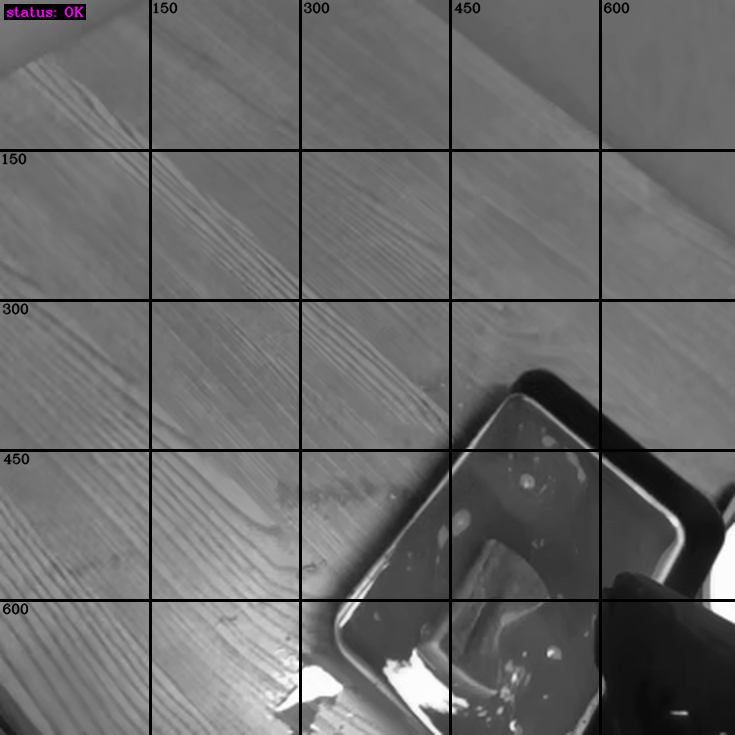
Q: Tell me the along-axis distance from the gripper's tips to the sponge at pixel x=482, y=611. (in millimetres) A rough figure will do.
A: About 269 mm
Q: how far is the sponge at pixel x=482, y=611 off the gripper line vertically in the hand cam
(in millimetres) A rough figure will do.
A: Down 281 mm
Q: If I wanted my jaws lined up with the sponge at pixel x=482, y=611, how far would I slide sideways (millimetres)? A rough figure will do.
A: Right 141 mm
